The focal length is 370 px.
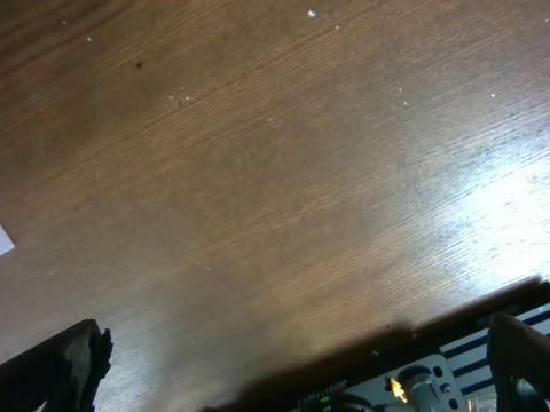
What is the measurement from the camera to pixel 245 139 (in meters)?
0.27

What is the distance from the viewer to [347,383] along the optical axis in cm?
30.0

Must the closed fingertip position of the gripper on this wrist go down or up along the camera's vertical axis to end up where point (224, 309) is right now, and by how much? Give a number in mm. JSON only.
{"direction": "down", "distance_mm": 51}

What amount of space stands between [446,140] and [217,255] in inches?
7.56

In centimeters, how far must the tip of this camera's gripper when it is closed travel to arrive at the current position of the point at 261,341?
23.7

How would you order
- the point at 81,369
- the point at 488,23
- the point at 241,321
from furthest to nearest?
the point at 241,321, the point at 488,23, the point at 81,369

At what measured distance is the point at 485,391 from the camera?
0.933ft

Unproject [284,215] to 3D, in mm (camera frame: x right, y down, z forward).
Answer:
(8, 7, 284)

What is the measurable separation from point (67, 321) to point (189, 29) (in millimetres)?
258

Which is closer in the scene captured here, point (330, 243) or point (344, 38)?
point (344, 38)

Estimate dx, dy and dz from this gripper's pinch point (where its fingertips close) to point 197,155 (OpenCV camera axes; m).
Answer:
(-0.058, -0.072, 0.178)

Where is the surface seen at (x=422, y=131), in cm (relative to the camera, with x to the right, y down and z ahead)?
(10.5, -5.3, 26.1)

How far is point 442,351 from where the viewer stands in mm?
280

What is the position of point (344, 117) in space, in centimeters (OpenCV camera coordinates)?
(4.9, -6.3, 26.1)

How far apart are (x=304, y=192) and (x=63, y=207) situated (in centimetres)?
18.6

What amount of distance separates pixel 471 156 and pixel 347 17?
13.1 cm

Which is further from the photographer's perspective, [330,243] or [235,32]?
[330,243]

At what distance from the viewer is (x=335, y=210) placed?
0.921ft

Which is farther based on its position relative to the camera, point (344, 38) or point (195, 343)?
point (195, 343)

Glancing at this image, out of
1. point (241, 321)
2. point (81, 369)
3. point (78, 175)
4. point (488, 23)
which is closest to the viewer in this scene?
point (81, 369)

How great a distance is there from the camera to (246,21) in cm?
24.6

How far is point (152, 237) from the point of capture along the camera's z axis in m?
0.29

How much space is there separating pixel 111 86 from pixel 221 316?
0.20 meters

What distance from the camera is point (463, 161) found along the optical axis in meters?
0.27

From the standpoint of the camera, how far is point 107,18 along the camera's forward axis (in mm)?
249

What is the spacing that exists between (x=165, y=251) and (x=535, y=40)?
0.30 metres

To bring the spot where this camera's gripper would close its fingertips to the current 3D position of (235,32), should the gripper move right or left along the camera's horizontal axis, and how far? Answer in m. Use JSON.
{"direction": "left", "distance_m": 0.028}
